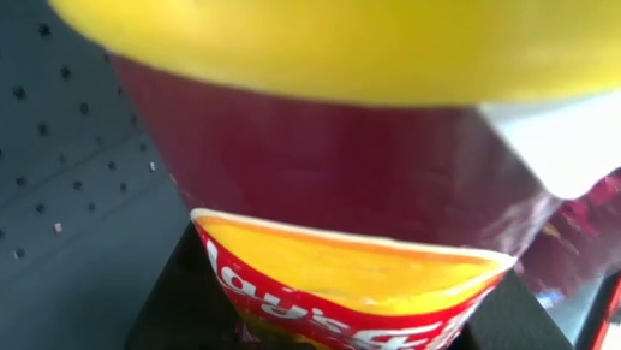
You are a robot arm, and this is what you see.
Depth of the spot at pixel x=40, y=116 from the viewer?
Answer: Roughly 0.207m
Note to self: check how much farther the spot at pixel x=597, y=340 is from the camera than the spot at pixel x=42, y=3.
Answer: Roughly 0.071m
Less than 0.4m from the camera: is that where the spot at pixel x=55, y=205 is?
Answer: Yes
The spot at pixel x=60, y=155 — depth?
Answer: Roughly 0.229m
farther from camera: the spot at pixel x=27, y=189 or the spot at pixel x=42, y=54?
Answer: The spot at pixel x=27, y=189
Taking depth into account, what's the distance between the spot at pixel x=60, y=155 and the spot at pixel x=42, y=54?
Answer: Roughly 0.064m
